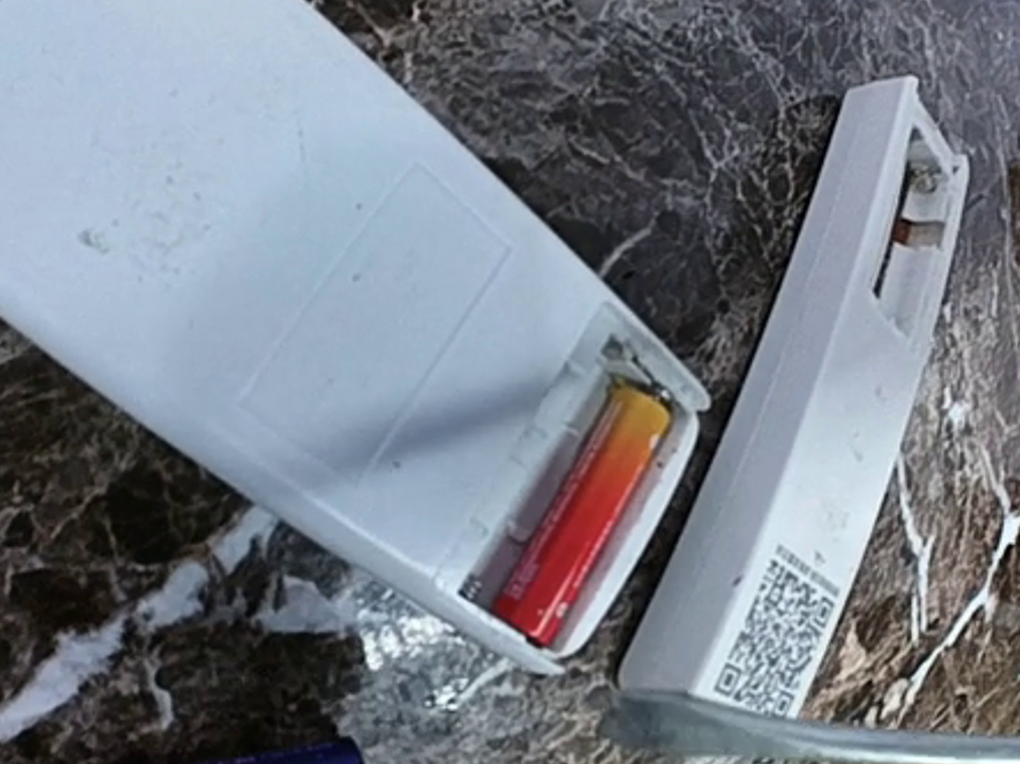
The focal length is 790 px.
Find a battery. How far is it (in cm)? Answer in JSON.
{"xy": [557, 562], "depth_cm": 11.9}
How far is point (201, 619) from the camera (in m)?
0.103
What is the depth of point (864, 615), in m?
0.183
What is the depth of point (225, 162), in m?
0.085
